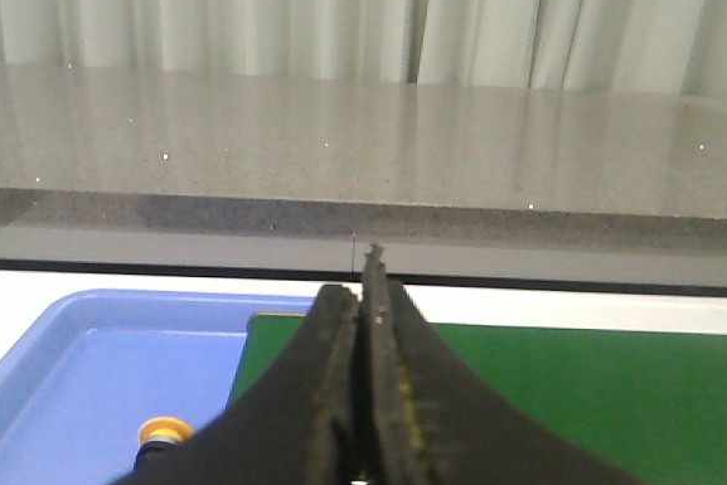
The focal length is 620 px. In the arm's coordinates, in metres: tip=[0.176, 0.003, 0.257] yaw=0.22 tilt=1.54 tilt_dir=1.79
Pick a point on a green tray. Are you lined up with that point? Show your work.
Green tray: at (659, 403)
Where the gripper would land if it went straight down: below the image
Offset right in the image ~ 0.207 m
Offset up in the image ~ 0.219 m
Image right, in the arm's axes = (cos(yaw), sin(yaw)) = (cos(0.22), sin(0.22)) = (0.976, 0.218)
Image up, in the arm's axes = (-sin(yaw), cos(yaw)) = (-0.218, 0.976)
Move = offset right * image right + offset up * image up = 0.207 * (0.976, 0.218) + 0.219 * (-0.218, 0.976) = (0.154, 0.259) m
Target = tip + move = (0.176, 0.003) + (0.154, 0.259) = (0.330, 0.262) m
Distance to move = sqrt(0.154**2 + 0.259**2) = 0.301 m
Lined up (within 0.02 m)? 0.301 >= 0.02, so no
